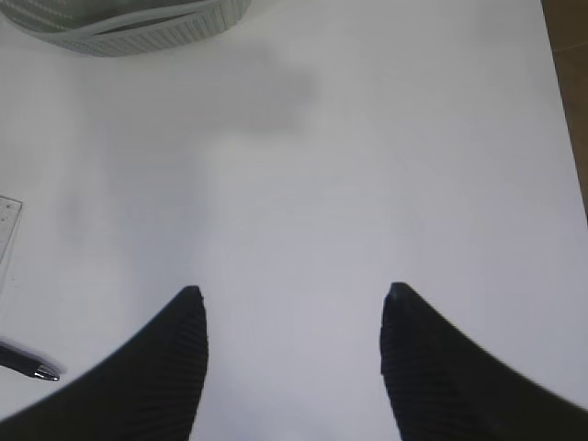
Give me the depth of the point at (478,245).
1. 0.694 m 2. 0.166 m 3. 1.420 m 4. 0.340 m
4
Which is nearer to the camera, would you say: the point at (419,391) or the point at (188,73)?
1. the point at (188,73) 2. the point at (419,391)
2
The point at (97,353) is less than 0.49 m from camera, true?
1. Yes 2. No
1
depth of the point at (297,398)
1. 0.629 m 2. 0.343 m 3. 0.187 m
2
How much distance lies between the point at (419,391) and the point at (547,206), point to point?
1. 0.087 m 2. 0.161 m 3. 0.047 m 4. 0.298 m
4
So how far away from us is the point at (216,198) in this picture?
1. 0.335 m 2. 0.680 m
1
